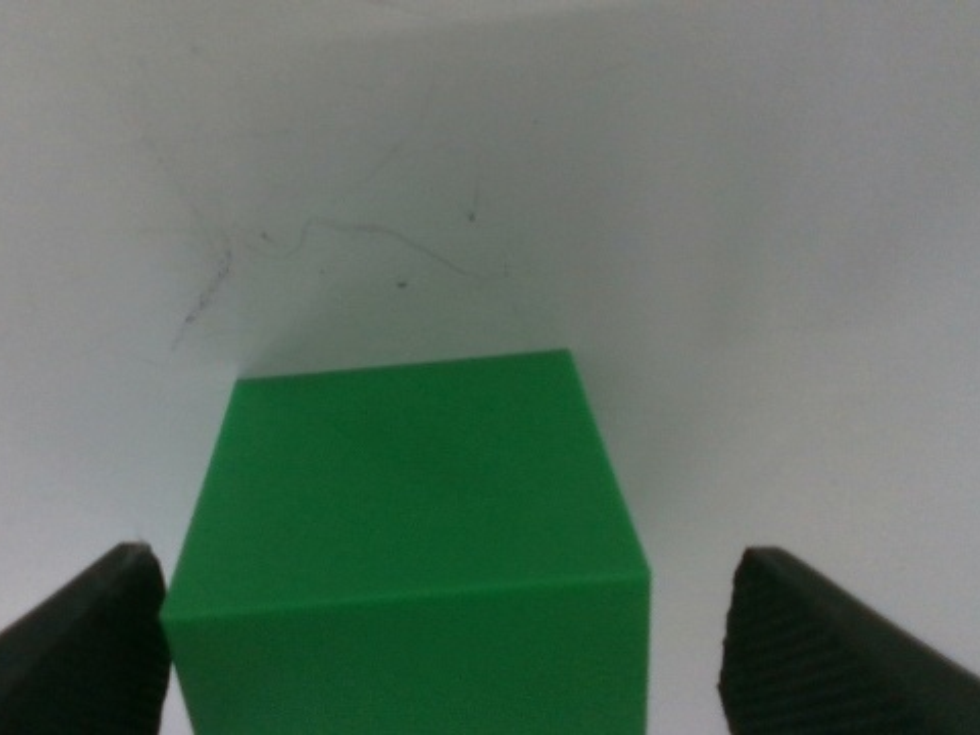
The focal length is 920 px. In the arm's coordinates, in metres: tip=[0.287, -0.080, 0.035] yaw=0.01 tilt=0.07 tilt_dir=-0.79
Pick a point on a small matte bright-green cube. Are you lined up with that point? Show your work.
Small matte bright-green cube: at (411, 584)
Going straight down, the gripper lands at: (428, 515)
Gap right in the picture ≈ -0.006 m
Gap up in the picture ≈ 0.022 m, after correcting for the viewing angle (in raw pixels, the point is below the landing spot)
Picture right, in the arm's axes = (cos(yaw), sin(yaw)) = (cos(0.01), sin(0.01)) = (1.000, 0.010)
Picture up, in the arm's axes = (-sin(yaw), cos(yaw)) = (-0.010, 1.000)
Move = gap right × picture right + gap up × picture up = -0.006 × (1.000, 0.010) + 0.022 × (-0.010, 1.000) = (-0.006, 0.022) m
Target = tip + move = (0.287, -0.080) + (-0.006, 0.022) = (0.281, -0.058) m
Length of the move = √((-0.006)² + 0.022²) = 0.023 m
Lined up (within 0.02 m)? 0.023 ≥ 0.02, so no
